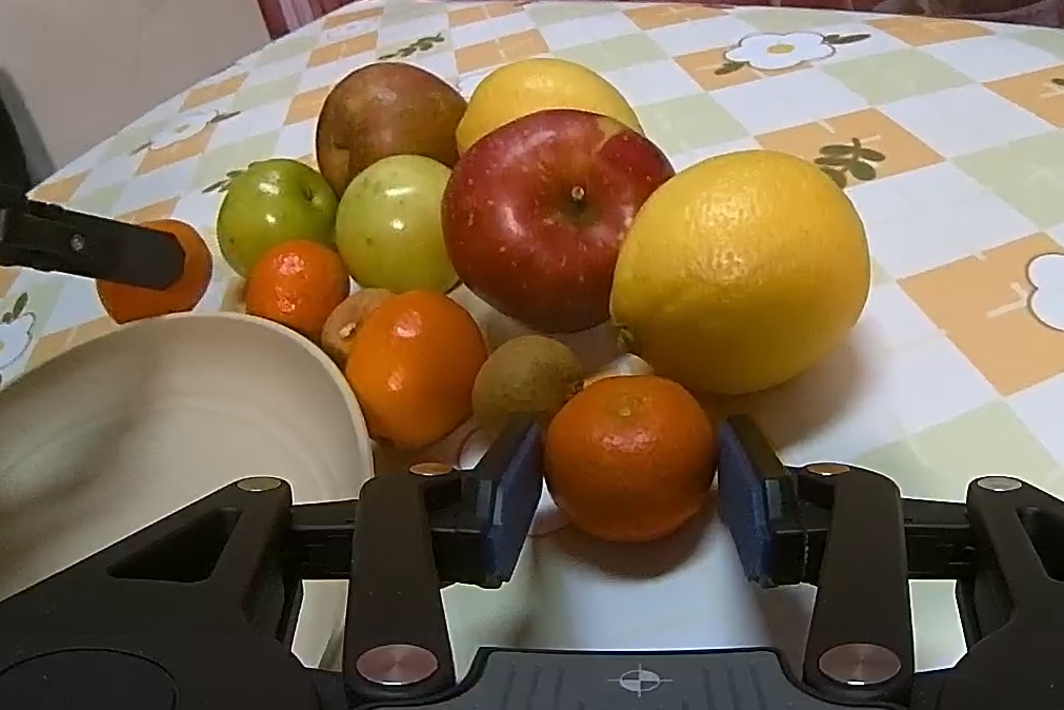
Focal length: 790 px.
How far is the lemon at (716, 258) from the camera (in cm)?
18.0
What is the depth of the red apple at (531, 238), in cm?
21.1
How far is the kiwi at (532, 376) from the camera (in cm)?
19.2
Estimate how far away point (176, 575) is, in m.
0.07
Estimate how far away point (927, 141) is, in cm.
28.6
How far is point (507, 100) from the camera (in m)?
0.26
